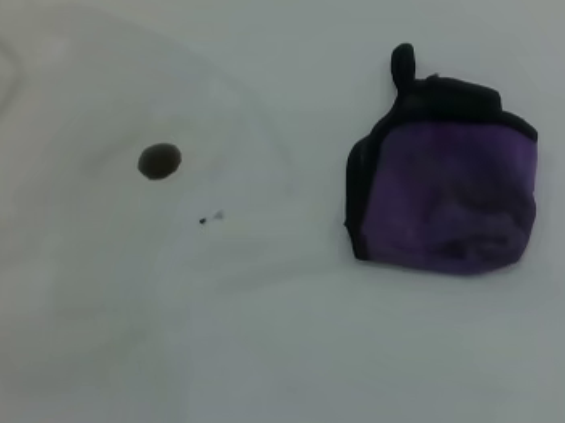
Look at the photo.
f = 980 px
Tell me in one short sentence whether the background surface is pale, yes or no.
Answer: Yes, the background surface is pale.
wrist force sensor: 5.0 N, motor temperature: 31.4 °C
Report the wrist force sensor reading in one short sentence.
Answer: The wrist force sensor reads 5.0 N.
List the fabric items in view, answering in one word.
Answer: Pouch
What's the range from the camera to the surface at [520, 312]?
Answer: Close to 54.3 cm.
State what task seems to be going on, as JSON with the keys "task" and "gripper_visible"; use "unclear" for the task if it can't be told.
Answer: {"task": "unclear", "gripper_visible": false}
